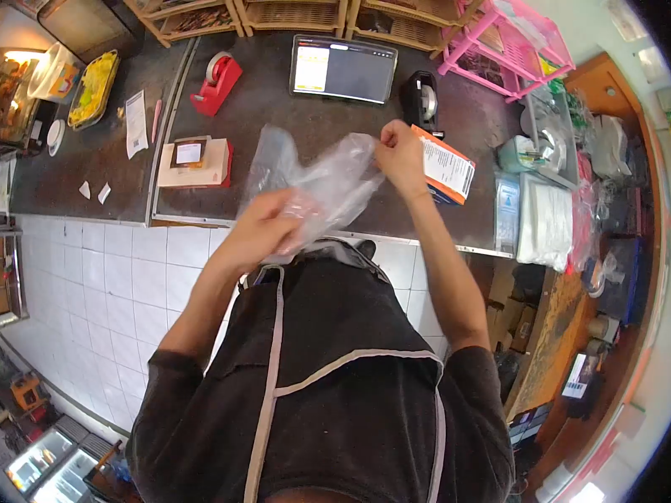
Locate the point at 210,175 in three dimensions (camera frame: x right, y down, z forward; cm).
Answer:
(-28.3, -17.4, 52.1)

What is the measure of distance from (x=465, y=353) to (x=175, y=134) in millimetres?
800

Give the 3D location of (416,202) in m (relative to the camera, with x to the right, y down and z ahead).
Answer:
(0.112, -0.066, 0.335)

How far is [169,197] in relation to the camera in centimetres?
56.5

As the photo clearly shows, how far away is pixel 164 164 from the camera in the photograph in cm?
50.4

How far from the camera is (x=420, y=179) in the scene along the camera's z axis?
33.9 cm

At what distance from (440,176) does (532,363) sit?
90.8 cm

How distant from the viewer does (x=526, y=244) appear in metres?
0.639

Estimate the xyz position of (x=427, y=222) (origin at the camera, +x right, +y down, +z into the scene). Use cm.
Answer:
(12.5, -3.9, 33.3)

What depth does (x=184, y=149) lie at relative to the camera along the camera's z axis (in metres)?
0.453

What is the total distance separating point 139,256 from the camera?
1.317 m

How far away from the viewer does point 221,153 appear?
0.504 m

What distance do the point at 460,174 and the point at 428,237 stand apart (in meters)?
0.258

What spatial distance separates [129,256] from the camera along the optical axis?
1302mm

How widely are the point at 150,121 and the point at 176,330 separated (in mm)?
628

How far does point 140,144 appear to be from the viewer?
1.723 feet
